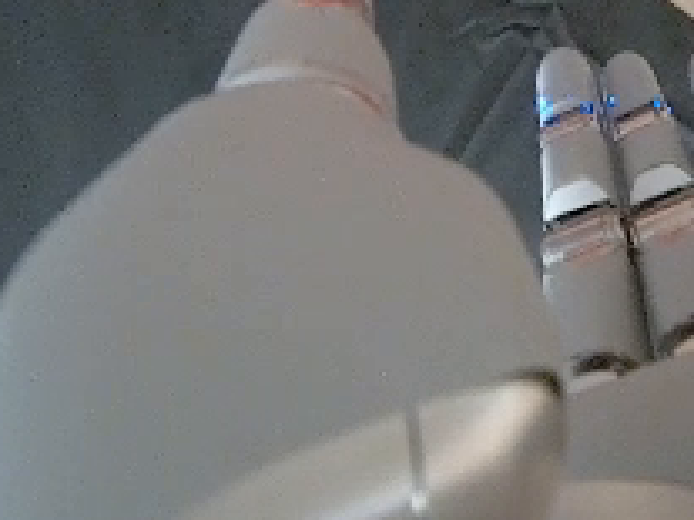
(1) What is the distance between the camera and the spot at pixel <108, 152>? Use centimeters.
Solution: 76.7 centimeters
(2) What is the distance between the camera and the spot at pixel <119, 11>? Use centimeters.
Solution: 75.2 centimeters
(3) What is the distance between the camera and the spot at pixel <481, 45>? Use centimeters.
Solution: 60.3 centimeters
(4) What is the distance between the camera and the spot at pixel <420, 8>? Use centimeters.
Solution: 62.4 centimeters
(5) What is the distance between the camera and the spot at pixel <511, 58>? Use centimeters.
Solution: 59.3 centimeters
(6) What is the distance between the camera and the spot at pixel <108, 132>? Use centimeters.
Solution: 76.5 centimeters
